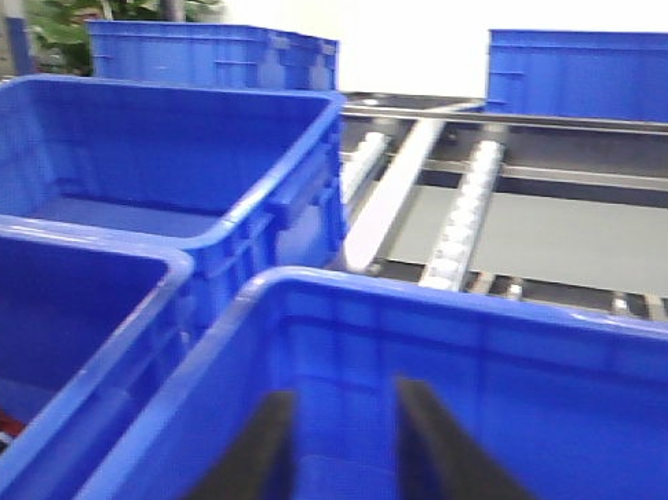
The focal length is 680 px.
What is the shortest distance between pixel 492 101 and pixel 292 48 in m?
0.58

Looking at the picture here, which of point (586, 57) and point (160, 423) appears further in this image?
point (586, 57)

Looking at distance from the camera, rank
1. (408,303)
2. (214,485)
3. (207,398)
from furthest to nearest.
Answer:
(408,303)
(207,398)
(214,485)

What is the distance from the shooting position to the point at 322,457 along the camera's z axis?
0.51 metres

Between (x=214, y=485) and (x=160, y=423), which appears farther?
(x=160, y=423)

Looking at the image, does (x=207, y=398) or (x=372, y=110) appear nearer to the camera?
(x=207, y=398)

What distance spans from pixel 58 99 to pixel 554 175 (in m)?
0.70

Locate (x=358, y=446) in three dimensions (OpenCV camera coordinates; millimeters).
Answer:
(18, 142, 489)

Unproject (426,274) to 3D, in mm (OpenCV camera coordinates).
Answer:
(99, 26, 724)

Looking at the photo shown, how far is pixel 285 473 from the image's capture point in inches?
3.61

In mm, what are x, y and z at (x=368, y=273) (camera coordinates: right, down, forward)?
(36, 24, 705)

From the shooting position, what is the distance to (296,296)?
17.14 inches

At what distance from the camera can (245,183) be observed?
0.81m

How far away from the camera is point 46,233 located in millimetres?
495

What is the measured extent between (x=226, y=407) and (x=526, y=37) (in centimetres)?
117.4

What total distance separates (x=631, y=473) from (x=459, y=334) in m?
0.14

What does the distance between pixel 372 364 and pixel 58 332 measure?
26.0cm

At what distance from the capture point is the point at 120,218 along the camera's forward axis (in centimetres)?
84.9

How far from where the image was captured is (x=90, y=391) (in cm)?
35.3

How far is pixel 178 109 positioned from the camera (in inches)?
31.02

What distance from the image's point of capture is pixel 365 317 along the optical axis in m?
0.42

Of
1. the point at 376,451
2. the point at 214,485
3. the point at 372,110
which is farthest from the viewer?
the point at 372,110

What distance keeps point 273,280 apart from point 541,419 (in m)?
0.19
